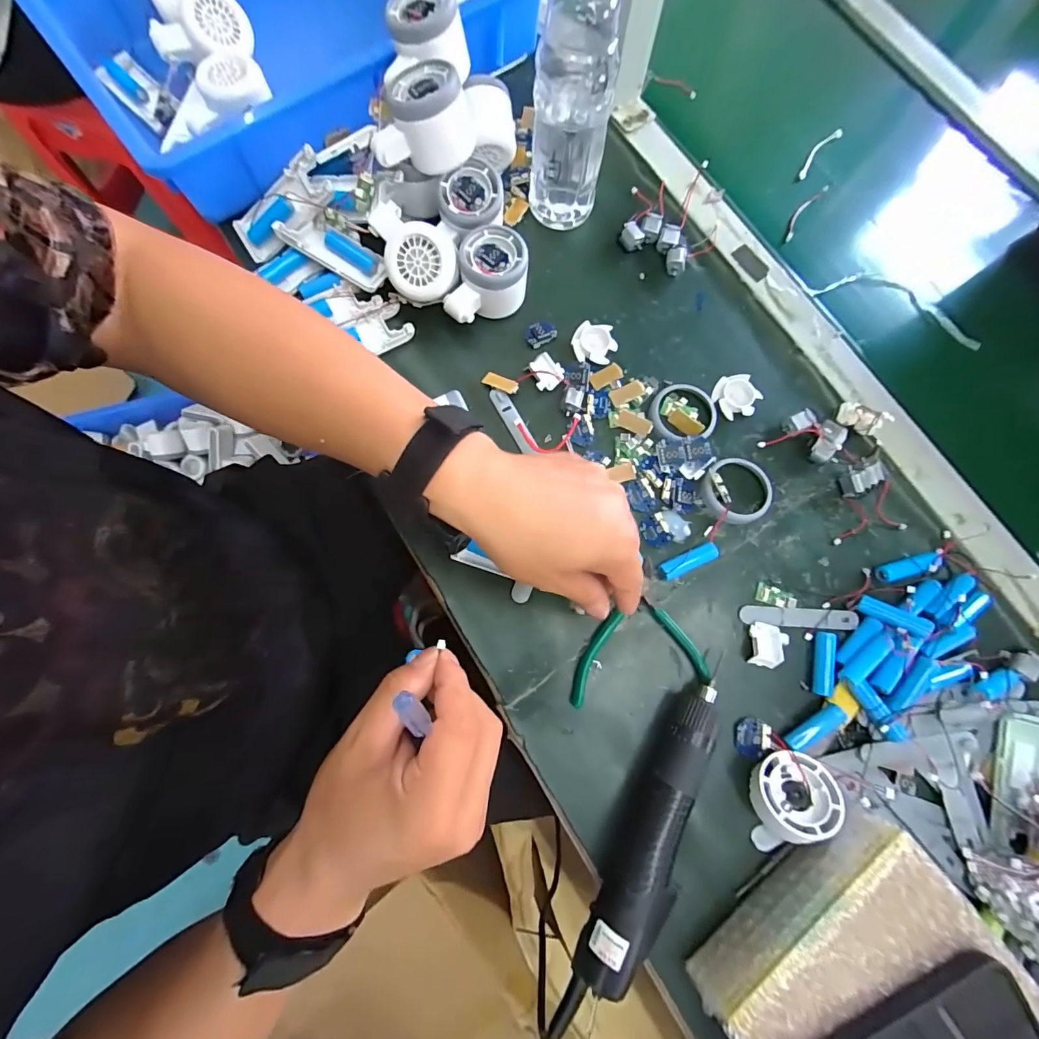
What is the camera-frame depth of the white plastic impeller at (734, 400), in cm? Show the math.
Opposite edges: (723, 376), (749, 416)
Physical span across the view ≈ 4.4 cm
Span in the image = √((749 - 723)² + (416 - 376)²) = 48 px
Focal length ≈ 460 px
Depth = focal length × physical span / span in the image = 460 × 4.4 / 48 = 42.2 cm
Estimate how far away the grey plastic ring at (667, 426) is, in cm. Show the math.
Opposite edges: (647, 412), (717, 412)
Physical span across the view ≈ 6.2 cm
Span in the image = 717 - 647 = 70 px
Depth = focal length × physical span / span in the image = 460 × 6.2 / 70 = 40.7 cm
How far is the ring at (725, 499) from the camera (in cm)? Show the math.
Opposite edges: (699, 491), (773, 491)
Physical span across the view ≈ 6.4 cm
Span in the image = 773 - 699 = 74 px
Depth = focal length × physical span / span in the image = 460 × 6.4 / 74 = 39.8 cm
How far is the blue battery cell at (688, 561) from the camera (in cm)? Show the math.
Opposite edges: (659, 577), (718, 547)
Physical span across the view ≈ 5.5 cm
Span in the image = √((718 - 659)² + (577 - 547)²) = 66 px
Depth = focal length × physical span / span in the image = 460 × 5.5 / 66 = 38.3 cm
